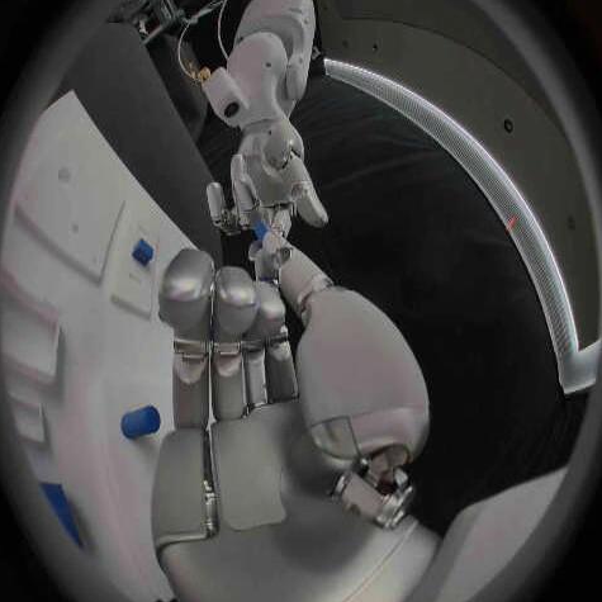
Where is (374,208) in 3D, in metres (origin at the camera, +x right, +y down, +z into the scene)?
(0.401, -0.402, 0.822)

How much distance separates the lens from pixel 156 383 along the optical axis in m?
0.129

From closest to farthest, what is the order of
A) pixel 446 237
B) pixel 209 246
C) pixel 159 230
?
pixel 159 230 < pixel 209 246 < pixel 446 237

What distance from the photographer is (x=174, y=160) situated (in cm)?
27.8

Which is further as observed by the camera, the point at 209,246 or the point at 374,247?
the point at 374,247

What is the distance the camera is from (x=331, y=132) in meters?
1.065

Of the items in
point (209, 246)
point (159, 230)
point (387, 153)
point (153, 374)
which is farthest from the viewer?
point (387, 153)

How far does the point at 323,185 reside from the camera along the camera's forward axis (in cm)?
91.3

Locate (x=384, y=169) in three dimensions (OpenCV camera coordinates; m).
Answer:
(0.544, -0.680, 0.894)

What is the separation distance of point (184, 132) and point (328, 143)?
3.317ft

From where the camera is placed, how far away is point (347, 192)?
2.876 feet

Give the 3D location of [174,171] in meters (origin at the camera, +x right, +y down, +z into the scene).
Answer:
(-0.284, -0.233, 0.273)

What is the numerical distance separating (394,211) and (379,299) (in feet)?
1.456

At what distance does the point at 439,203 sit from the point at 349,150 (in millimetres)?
659

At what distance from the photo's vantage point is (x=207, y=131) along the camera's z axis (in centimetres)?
142.0

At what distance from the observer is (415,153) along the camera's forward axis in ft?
2.964

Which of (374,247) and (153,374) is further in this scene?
(374,247)

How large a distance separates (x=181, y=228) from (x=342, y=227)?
0.729 m

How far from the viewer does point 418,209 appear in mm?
778

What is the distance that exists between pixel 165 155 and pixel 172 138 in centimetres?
9.4

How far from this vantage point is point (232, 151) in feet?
3.733

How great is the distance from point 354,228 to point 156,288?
829mm

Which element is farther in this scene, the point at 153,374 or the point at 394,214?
the point at 394,214
